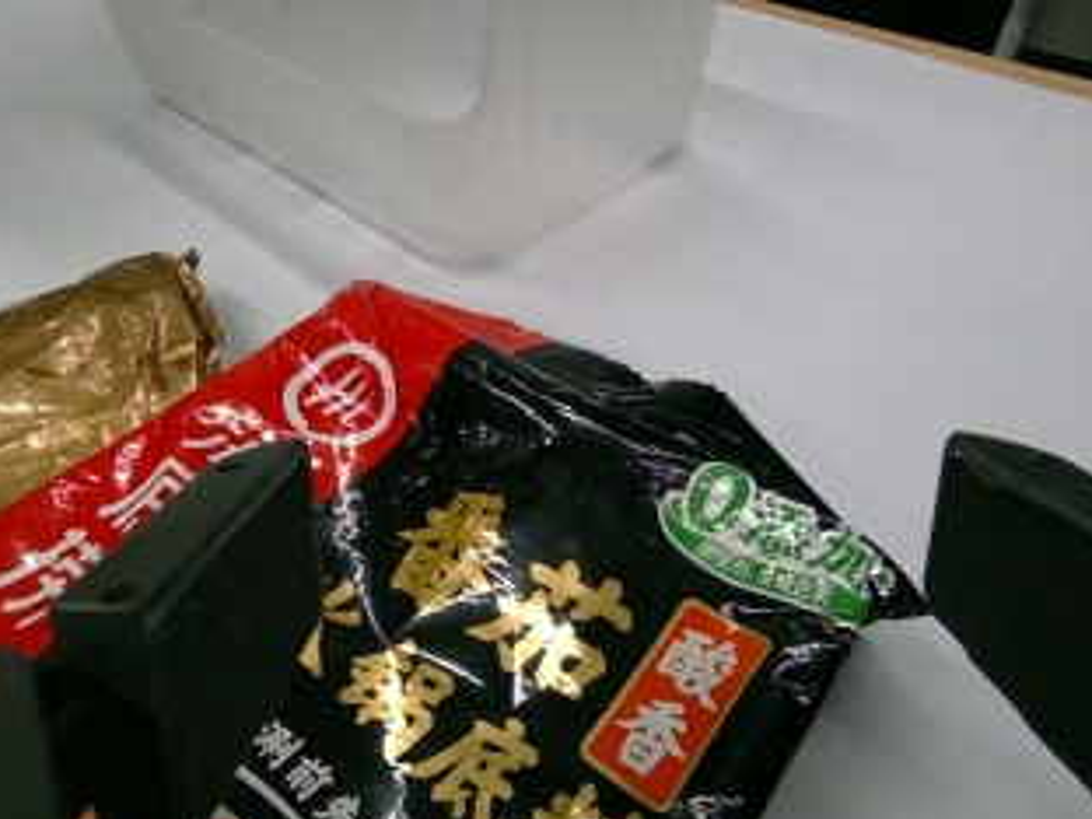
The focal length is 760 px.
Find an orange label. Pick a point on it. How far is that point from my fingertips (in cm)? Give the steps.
Where the fingertips would meet: at (615, 464), depth ≈ 11.2 cm
Orange label: at (652, 736), depth ≈ 11.8 cm
Forward = object depth - fingertip depth = 11.8 - 11.2 = 0.6 cm
Right of the fingertips ≈ 0.6 cm
Down from the fingertips ≈ 4.3 cm
Distance = sqrt(forward^2 + right^2 + down^2) = sqrt(0.6^2 + 0.6^2 + 4.3^2) = 4.4 cm
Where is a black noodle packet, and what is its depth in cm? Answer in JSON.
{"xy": [603, 586], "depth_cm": 13.3}
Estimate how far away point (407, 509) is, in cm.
15.1
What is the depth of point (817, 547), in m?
0.131
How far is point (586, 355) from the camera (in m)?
0.186
